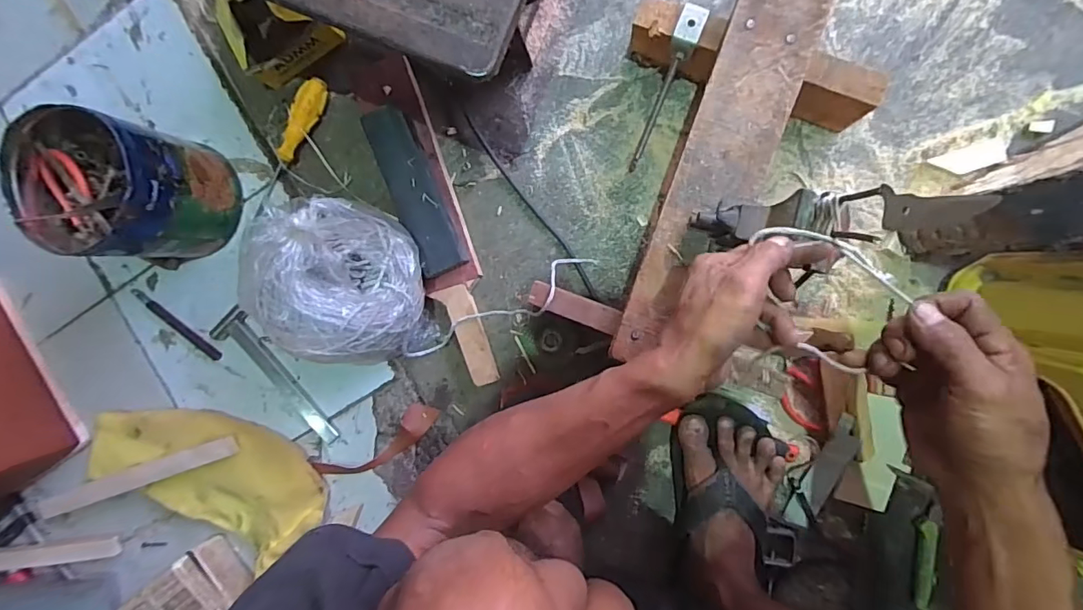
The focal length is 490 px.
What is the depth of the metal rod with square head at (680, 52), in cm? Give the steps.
Opposite edges: (697, 5), (632, 172)
Physical size ≈ 19.2 cm
Apparent size = √((697 − 632)² + (172 − 5)²) = 179 px
Depth = focal length × physical size ÷ apparent size = 490 × 19.2 ÷ 179 = 52.6 cm
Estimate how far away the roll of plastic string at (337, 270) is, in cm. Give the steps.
Opposite edges: (237, 279), (423, 279)
Physical size ≈ 20.2 cm
Apparent size = 423 − 237 = 186 px
Depth = focal length × physical size ÷ apparent size = 490 × 20.2 ÷ 186 = 53.2 cm
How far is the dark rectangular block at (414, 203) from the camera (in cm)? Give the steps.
Opposite edges: (379, 107), (447, 272)
Physical size ≈ 20.7 cm
Apparent size = √((447 − 379)² + (272 − 107)²) = 178 px
Depth = focal length × physical size ÷ apparent size = 490 × 20.7 ÷ 178 = 57.0 cm
